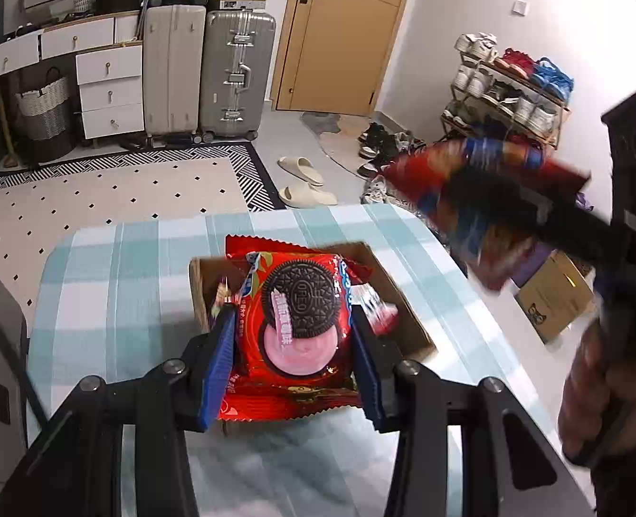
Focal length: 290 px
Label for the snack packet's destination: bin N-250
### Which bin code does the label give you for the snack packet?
N-250

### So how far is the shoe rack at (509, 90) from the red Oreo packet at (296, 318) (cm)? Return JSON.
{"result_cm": 199.4}

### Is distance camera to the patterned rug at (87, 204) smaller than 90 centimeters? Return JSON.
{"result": false}

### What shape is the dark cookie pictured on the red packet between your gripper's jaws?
Round

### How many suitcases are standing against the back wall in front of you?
Two suitcases

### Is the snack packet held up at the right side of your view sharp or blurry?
The packet on the right is blurry.

